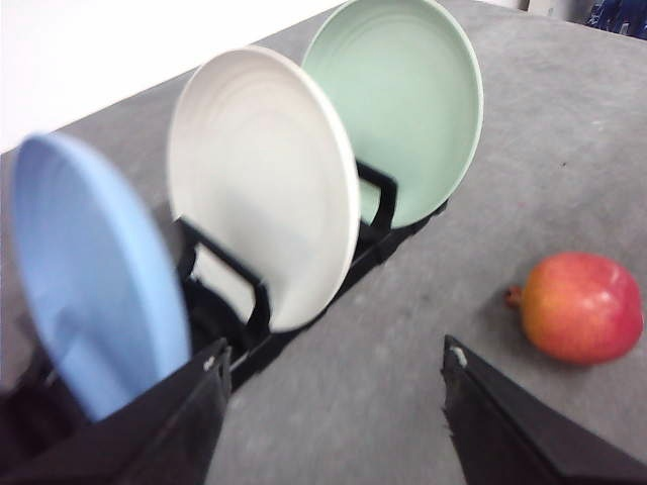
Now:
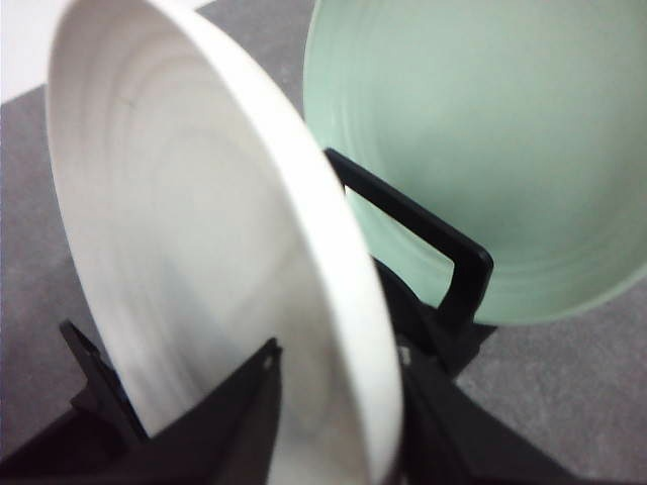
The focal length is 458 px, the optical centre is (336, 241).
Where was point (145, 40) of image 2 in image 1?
[243, 71]
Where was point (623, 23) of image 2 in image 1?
[446, 71]
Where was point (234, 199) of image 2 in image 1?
[278, 140]
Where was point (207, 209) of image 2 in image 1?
[263, 148]
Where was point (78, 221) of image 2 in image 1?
[171, 174]
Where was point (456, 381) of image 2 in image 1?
[384, 263]
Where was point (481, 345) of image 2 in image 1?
[398, 246]
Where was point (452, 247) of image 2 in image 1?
[377, 180]
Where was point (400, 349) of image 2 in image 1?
on the gripper
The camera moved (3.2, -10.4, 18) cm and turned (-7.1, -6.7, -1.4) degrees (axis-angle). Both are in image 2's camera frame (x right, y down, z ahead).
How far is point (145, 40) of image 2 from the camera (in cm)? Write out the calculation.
Same point in image 1: (243, 71)
Lens distortion: small
With the camera's turn undone = (243, 71) rotated by (7.1, 6.7, 1.4) degrees = (299, 5)
Shift in x = 299 - 145 = 154 px
Pixels from centre = 299 - 336 = -37 px
Depth = (focal length * move right - pixels from centre * move ahead) / shift = (458 * 3.2 - (-37) * 18) / 154 = (1465.6 - (-666)) / 154 = 2131.6 / 154 = 13.8 cm
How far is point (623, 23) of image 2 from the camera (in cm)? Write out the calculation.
Same point in image 1: (446, 71)
Lens distortion: small
With the camera's turn undone = (446, 71) rotated by (7.1, 6.7, 1.4) degrees = (518, -1)
Shift in x = 518 - 623 = -105 px
Pixels from centre = 518 - 336 = 182 px
Depth = (focal length * move right - pixels from centre * move ahead) / shift = (458 * 3.2 - 182 * 18) / (-105) = (1465.6 - 3276) / (-105) = -1810.4 / (-105) = 17.2 cm
